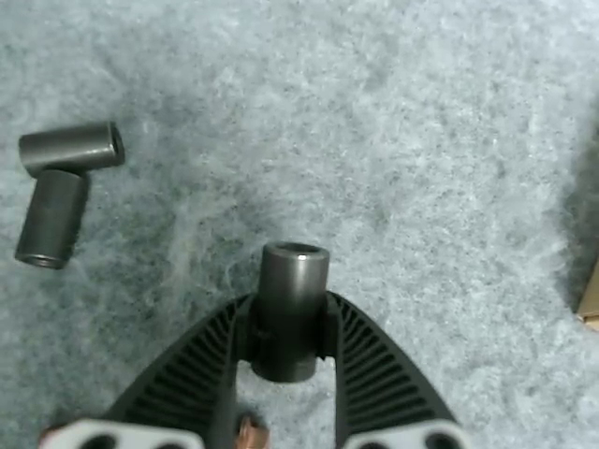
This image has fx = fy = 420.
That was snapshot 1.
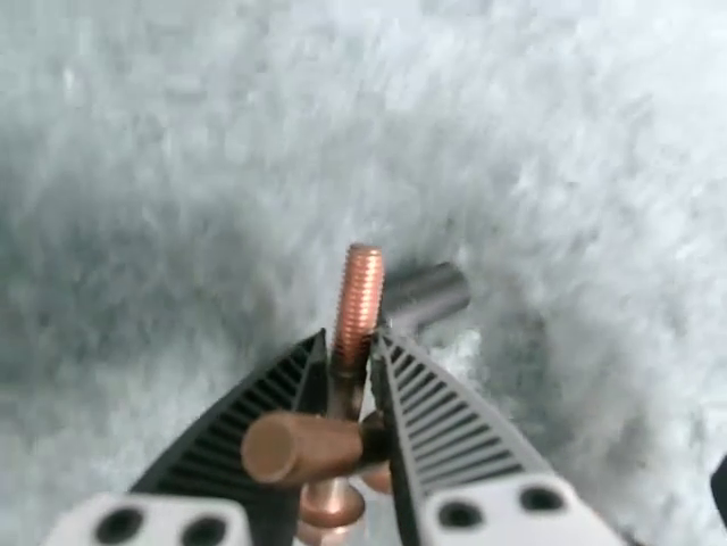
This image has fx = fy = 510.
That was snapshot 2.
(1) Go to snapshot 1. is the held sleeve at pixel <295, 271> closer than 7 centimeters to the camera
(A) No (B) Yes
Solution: A
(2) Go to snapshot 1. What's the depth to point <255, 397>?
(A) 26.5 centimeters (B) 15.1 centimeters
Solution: B
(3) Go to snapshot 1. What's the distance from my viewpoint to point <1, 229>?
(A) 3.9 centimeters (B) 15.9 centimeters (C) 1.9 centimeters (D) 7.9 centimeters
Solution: B
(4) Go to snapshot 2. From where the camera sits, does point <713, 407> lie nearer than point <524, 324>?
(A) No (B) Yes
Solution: A
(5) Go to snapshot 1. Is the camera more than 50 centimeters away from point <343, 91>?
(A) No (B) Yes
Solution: A
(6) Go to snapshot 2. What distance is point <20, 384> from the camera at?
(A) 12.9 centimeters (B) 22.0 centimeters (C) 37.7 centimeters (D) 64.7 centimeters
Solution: A
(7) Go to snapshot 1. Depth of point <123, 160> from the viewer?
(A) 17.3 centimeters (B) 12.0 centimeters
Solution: A
